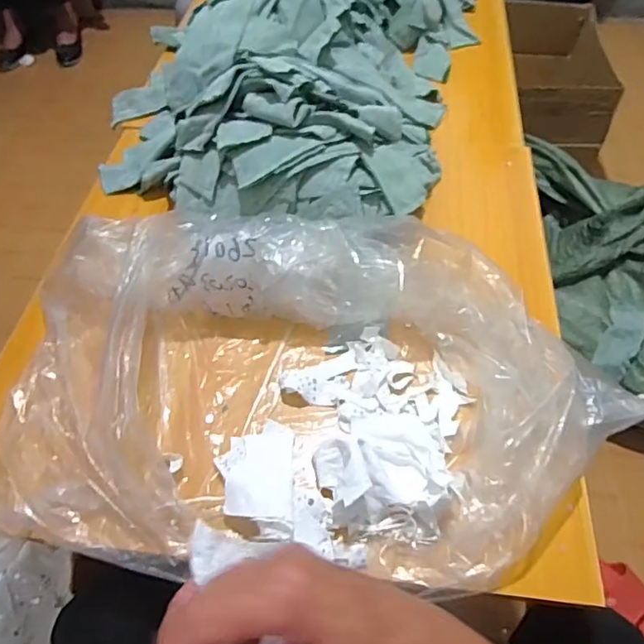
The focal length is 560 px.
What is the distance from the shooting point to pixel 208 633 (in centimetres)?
24.5

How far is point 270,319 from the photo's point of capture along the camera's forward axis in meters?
0.618

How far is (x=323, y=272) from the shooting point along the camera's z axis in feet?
1.904

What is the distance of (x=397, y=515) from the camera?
0.475 metres

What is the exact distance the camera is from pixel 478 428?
1.697 ft

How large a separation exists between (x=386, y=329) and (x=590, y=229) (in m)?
0.679

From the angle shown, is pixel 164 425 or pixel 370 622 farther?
pixel 164 425

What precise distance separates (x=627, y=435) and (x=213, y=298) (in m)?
0.847

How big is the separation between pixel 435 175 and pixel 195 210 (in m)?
0.314

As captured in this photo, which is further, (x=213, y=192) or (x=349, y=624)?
(x=213, y=192)

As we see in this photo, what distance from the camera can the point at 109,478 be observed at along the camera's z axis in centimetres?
47.1

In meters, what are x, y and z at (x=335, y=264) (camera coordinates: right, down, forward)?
(0.014, -0.058, 0.569)

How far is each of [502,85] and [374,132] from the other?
365 millimetres

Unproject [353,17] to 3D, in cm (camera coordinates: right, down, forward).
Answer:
(4.5, -44.1, 82.4)

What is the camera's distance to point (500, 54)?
0.945 metres

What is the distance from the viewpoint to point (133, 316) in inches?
19.67

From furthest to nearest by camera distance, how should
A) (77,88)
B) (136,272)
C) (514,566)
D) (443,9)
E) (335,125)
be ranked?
(77,88), (443,9), (335,125), (136,272), (514,566)

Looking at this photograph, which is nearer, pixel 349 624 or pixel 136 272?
pixel 349 624

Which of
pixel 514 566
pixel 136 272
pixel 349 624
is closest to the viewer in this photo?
pixel 349 624

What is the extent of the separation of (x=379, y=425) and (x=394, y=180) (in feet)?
0.970

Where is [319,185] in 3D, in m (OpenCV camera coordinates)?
(-0.003, -0.153, 0.635)

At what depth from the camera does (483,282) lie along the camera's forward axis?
0.566m

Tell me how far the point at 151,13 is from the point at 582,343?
5.756 feet
